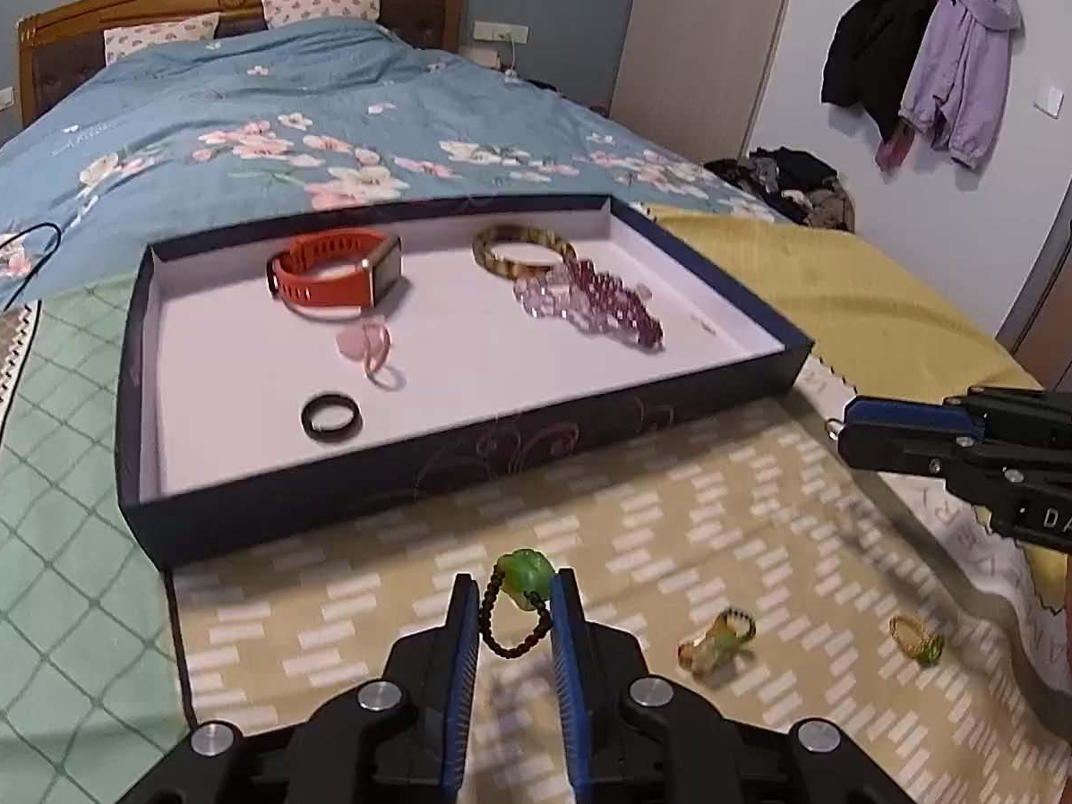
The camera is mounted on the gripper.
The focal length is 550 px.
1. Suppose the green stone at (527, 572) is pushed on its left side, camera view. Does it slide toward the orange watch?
No.
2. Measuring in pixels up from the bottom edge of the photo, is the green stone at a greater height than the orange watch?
No.
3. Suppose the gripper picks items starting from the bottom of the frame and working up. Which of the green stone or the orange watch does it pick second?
The orange watch.
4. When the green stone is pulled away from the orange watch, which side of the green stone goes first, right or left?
Right.
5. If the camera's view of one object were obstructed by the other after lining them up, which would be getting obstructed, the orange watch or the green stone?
The orange watch.
